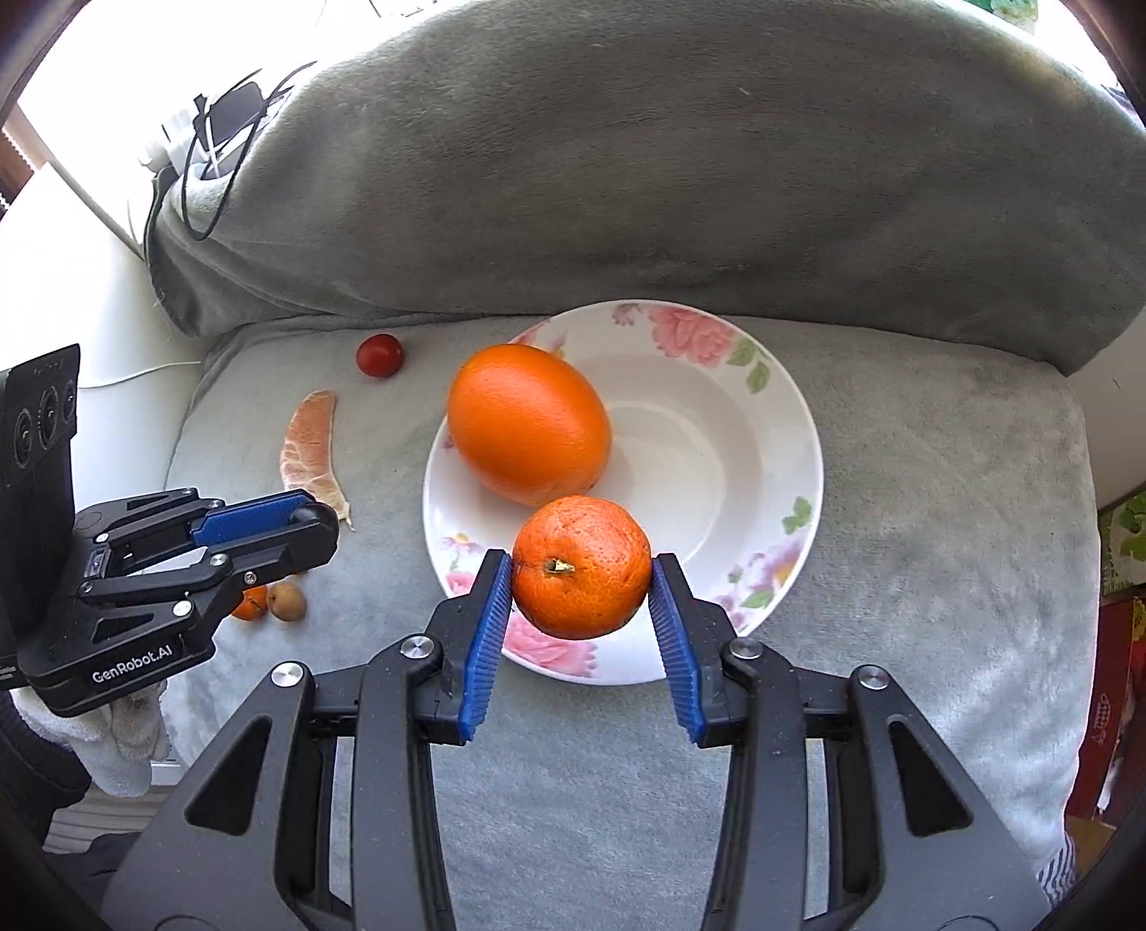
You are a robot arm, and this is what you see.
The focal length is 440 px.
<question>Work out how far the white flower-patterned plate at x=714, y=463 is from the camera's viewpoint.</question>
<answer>Roughly 19.7 centimetres</answer>
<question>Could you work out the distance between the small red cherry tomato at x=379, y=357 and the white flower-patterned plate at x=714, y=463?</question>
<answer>Roughly 22.0 centimetres</answer>
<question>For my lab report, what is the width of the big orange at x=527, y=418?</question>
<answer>Roughly 7.2 centimetres</answer>
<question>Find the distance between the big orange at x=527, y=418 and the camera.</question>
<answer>Roughly 16.6 centimetres</answer>
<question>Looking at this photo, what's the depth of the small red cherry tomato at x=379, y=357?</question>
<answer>Roughly 27.2 centimetres</answer>
